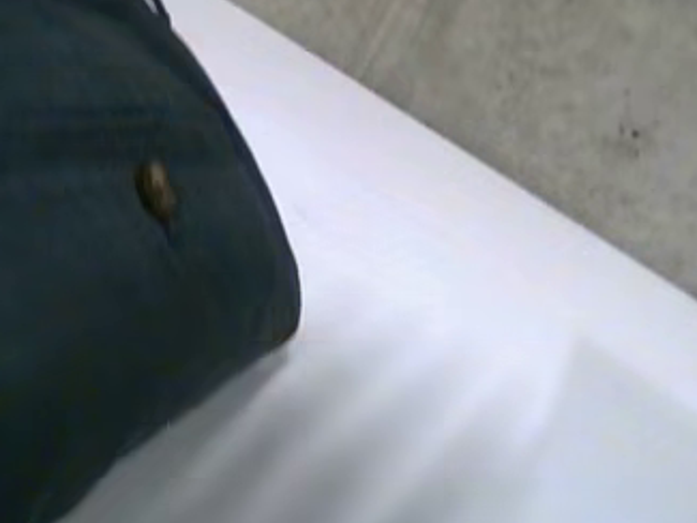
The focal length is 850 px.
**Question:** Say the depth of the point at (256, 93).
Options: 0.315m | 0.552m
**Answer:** 0.552m

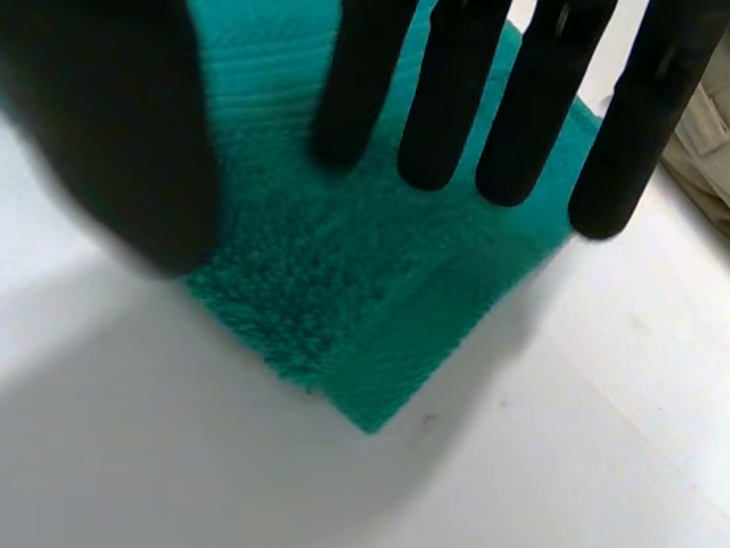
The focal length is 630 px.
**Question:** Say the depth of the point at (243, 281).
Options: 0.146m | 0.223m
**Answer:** 0.146m

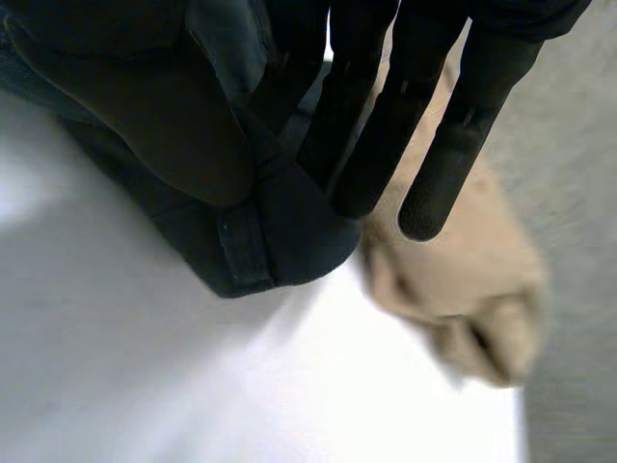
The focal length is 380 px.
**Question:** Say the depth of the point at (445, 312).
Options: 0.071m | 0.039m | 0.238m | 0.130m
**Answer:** 0.238m

